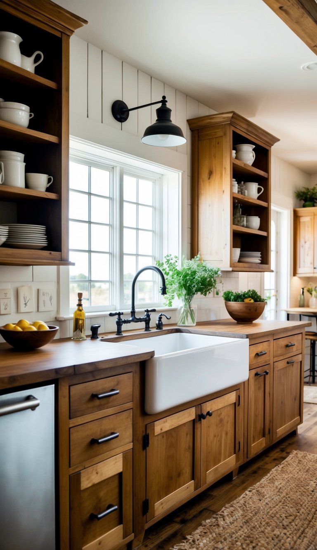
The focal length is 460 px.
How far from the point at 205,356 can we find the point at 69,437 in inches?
35.5

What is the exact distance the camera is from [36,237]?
2.06m

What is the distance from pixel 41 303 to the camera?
2.39 metres

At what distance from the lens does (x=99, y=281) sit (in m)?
2.98

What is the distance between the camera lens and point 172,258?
328 centimetres

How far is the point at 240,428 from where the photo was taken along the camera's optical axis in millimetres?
2756

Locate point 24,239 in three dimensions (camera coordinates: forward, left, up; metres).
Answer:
(2.02, 0.59, 0.16)

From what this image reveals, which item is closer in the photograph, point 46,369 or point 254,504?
point 46,369

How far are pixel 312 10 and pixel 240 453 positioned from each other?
2409 mm

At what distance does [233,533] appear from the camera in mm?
2139

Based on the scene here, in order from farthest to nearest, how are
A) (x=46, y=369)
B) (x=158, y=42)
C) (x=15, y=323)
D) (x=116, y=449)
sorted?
1. (x=158, y=42)
2. (x=15, y=323)
3. (x=116, y=449)
4. (x=46, y=369)

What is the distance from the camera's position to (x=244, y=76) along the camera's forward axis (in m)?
3.20

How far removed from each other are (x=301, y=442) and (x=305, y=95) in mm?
2676

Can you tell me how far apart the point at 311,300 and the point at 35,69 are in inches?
187

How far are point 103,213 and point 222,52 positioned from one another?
1265 mm

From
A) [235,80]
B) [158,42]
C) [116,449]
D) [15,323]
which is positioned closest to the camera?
[116,449]

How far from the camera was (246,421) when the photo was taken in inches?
112

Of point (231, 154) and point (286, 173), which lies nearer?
point (231, 154)

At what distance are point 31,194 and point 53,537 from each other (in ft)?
4.41

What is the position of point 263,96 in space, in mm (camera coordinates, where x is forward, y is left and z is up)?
(3598, -830, 1409)

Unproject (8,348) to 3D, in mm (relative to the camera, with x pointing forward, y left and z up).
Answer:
(2027, 670, -325)

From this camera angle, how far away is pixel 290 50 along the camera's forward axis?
2.87 m
